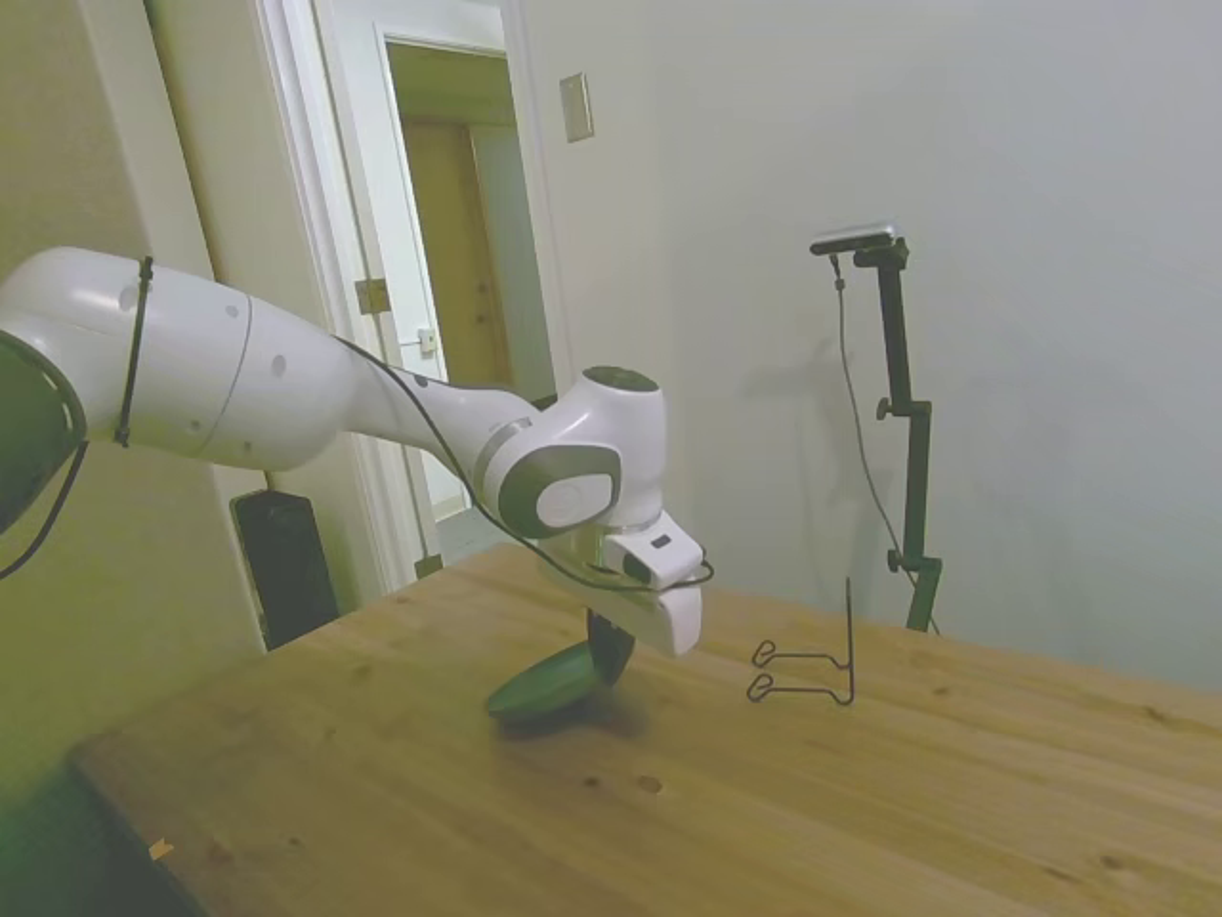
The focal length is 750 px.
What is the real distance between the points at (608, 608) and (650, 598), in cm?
6.3
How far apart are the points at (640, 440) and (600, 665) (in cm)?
28.3
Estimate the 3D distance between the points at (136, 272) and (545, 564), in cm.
47.8
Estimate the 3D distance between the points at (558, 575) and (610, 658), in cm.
10.0
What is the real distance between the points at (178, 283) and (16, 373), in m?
0.104
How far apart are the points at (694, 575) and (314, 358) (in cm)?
38.5
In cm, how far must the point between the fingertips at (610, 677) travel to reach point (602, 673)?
1.4
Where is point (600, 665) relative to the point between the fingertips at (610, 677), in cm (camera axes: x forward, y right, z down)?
-1.3, -1.0, -1.6
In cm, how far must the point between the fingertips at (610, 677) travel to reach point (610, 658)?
4.1
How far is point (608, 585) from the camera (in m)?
0.730
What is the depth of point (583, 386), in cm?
63.1
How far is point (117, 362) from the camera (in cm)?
40.2
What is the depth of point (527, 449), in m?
0.593
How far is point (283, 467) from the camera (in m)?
0.488
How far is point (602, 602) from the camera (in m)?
0.745
